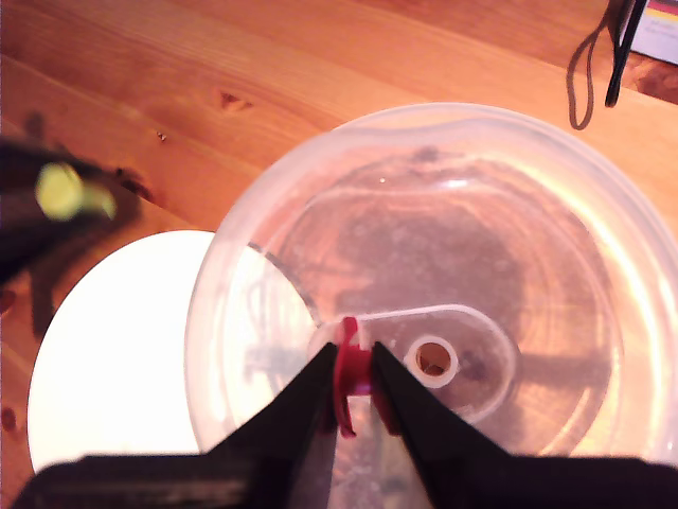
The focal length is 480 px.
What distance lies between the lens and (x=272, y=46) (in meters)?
0.345

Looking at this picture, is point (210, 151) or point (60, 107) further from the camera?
point (60, 107)

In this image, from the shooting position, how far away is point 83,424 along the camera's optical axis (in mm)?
312

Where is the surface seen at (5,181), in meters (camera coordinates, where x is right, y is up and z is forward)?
(-0.202, 0.043, 0.288)

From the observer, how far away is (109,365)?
1.038ft

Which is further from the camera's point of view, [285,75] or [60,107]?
[60,107]

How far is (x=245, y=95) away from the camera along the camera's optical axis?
0.343 m

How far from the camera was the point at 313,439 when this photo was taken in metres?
0.087

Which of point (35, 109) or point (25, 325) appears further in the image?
point (35, 109)

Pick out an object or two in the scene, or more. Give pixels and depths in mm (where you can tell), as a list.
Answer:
- capsule [61,191]: 283 mm
- plate [118,349]: 317 mm
- dome [456,309]
- cable [618,77]

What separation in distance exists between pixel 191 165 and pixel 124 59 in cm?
11.5

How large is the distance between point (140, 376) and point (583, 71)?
1.079 ft

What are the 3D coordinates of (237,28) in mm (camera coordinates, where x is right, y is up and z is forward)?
(-79, 167, 356)

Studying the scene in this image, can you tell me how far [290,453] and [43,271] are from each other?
350 mm

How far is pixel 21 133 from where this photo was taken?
0.391 meters

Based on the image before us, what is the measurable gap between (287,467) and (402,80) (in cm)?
28.5

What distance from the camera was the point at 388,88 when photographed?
315mm

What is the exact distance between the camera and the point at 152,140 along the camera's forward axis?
0.356 metres
